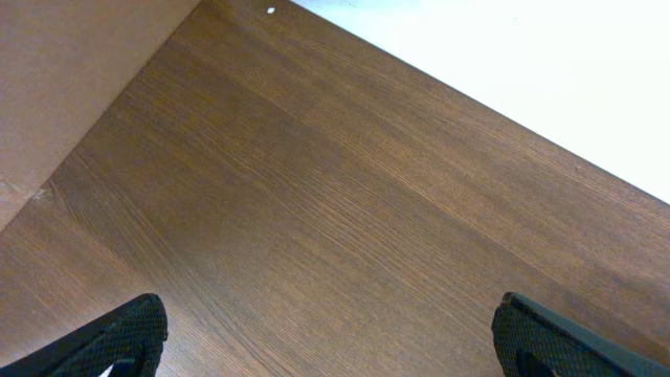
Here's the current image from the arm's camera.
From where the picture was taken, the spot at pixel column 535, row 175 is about 41.7cm away.
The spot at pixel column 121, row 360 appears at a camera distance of 7.7cm.
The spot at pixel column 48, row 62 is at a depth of 39.7cm.
